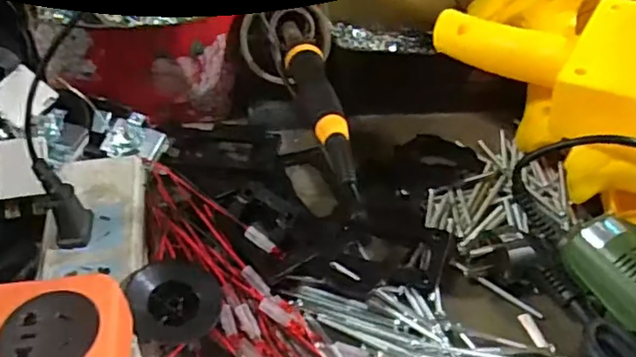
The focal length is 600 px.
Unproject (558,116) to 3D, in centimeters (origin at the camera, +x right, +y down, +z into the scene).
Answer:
(14.2, -3.7, 35.4)

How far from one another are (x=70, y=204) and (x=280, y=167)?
14.6cm

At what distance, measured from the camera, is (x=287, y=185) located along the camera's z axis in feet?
1.319

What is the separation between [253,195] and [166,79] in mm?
124

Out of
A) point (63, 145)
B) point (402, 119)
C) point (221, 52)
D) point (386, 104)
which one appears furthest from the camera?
point (386, 104)

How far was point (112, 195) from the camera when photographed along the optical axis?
36.0 cm

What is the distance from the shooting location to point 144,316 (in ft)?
1.015

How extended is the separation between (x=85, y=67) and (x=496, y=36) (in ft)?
0.927

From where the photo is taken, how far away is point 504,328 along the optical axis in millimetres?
344

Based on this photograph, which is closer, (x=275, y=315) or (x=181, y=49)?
(x=275, y=315)

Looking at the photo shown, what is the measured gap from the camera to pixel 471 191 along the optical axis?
1.331ft

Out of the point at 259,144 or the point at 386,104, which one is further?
the point at 386,104

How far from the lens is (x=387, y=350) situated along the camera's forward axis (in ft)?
1.050

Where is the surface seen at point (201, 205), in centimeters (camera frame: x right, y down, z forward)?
(-7.0, 1.6, 36.2)

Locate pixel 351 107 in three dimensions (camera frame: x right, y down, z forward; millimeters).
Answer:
(36, -77, 652)

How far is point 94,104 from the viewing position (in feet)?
1.340

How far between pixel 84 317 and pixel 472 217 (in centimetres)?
24.3

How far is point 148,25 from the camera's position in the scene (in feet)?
1.362

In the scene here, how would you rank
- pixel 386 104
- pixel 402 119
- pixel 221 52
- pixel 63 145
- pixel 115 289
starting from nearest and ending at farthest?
pixel 115 289, pixel 63 145, pixel 221 52, pixel 402 119, pixel 386 104

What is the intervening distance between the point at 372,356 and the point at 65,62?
0.941ft

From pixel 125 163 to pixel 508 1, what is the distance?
300 millimetres

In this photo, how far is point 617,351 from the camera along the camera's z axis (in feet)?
0.967

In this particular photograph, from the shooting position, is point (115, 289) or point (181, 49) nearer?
point (115, 289)
